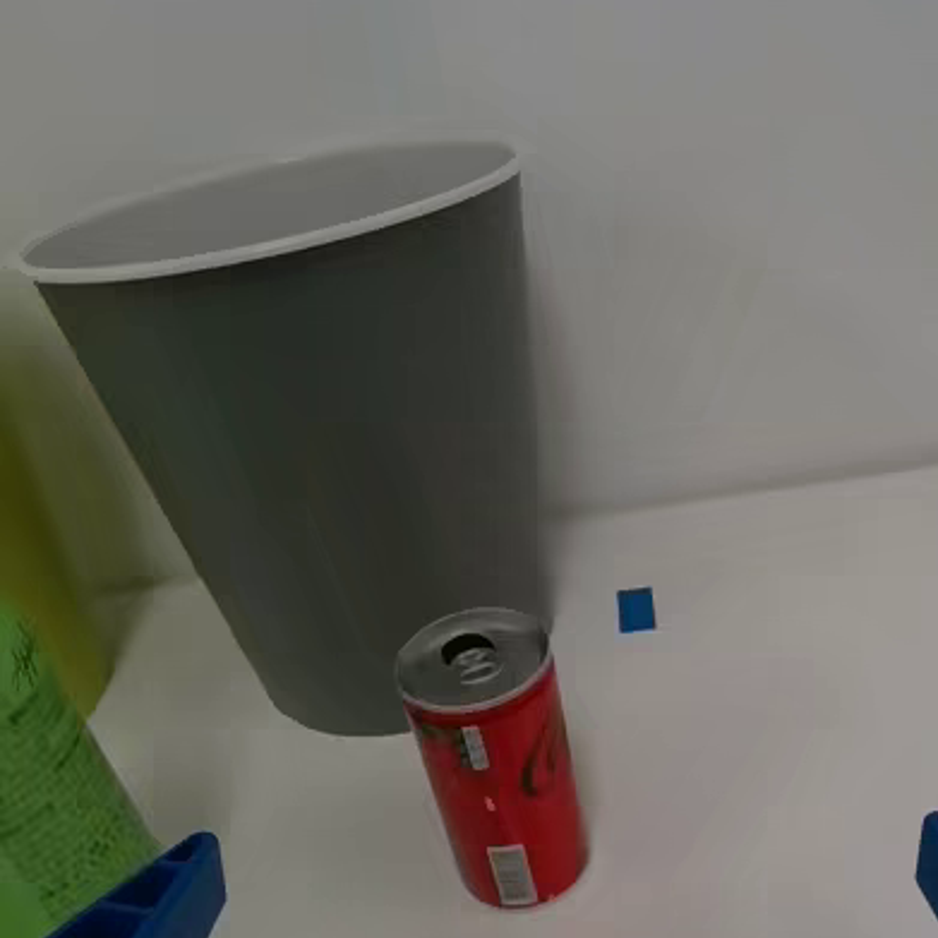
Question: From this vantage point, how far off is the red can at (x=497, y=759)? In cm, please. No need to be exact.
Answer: About 30 centimetres.

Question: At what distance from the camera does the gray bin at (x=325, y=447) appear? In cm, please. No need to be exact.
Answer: About 35 centimetres.

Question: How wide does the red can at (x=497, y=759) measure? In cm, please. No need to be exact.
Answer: Around 5 centimetres across.

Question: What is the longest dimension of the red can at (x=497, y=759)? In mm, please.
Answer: I'd say 111 millimetres.

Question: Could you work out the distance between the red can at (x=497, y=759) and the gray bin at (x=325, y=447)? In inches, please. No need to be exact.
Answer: Close to 5 inches.

